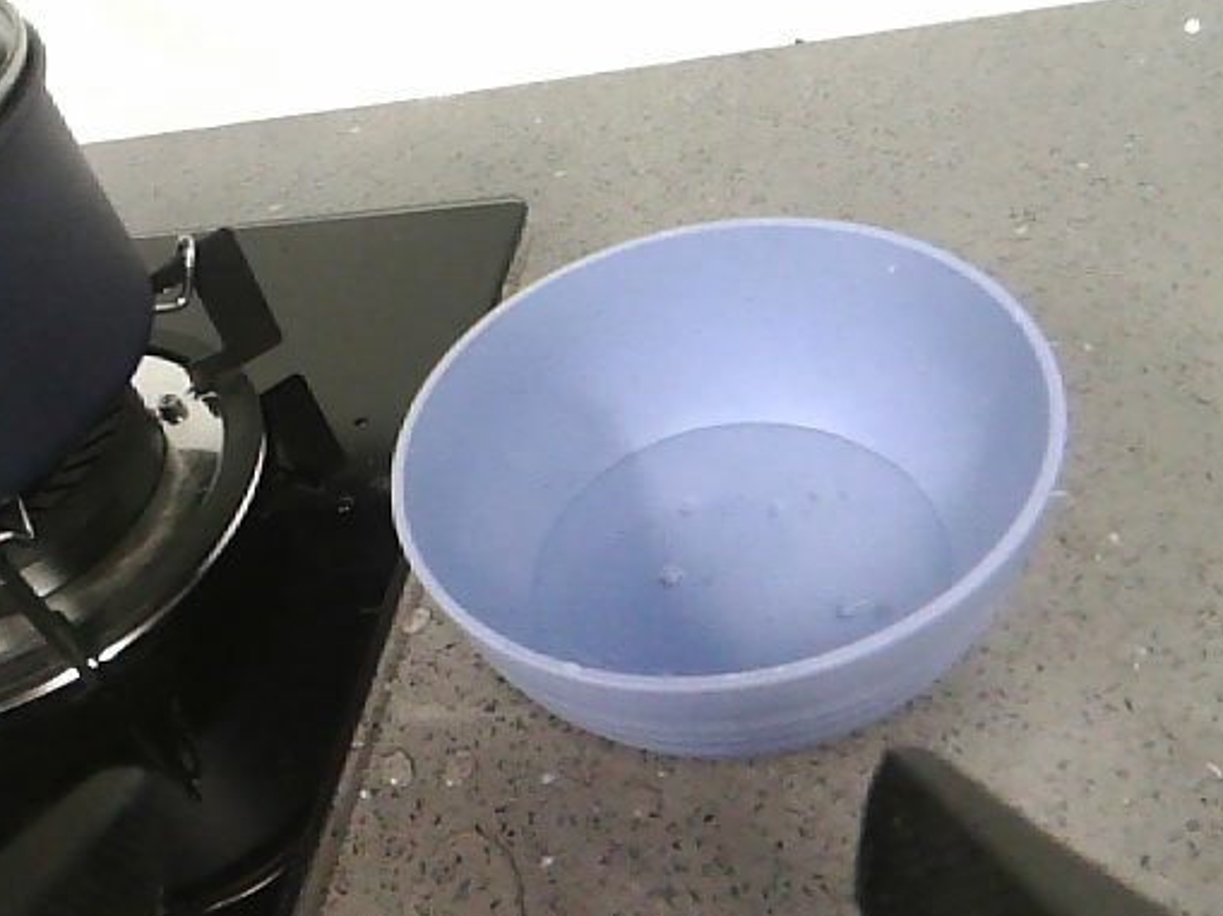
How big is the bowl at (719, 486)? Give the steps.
True span ≈ 13.9 cm
Edge pixels: (392, 486), (1051, 486)
Span in the image = 1051 - 392 = 659 px
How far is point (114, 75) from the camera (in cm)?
58.6
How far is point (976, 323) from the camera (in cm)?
27.4
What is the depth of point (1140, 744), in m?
0.264
